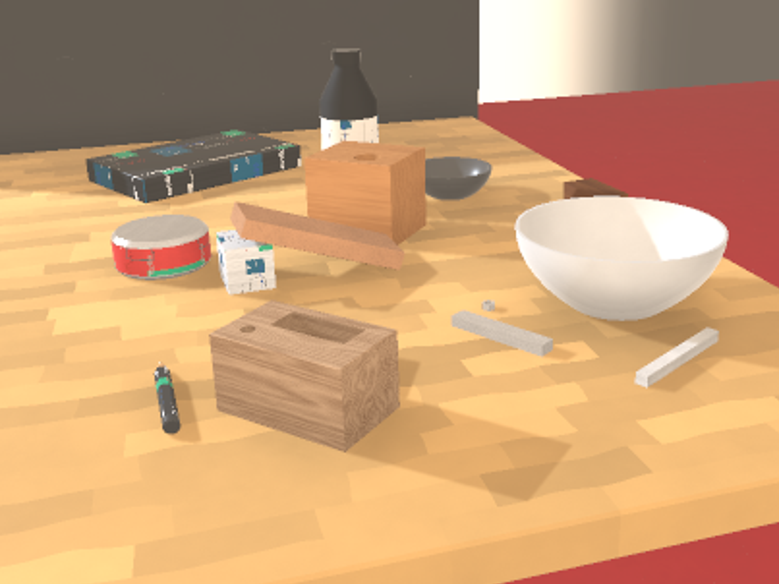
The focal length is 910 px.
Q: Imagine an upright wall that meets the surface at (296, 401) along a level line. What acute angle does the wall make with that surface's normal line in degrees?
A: Approx. 90 degrees.
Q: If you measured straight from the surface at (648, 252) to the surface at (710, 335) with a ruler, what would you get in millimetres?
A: Approx. 132 mm.
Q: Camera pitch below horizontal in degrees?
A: Approx. 22 degrees.
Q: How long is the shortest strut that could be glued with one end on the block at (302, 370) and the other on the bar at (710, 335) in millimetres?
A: Approx. 156 mm.
